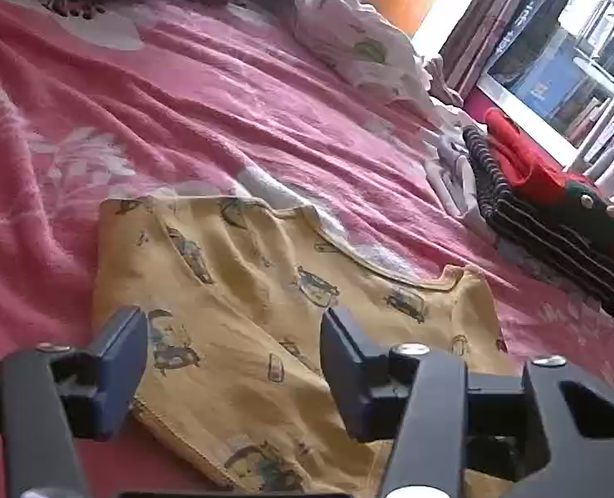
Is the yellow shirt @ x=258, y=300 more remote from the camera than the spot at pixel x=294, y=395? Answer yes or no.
yes
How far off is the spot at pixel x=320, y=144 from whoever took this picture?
56.2 cm
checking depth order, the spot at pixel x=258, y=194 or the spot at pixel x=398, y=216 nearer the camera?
the spot at pixel x=258, y=194
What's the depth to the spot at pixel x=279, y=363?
29.1 cm
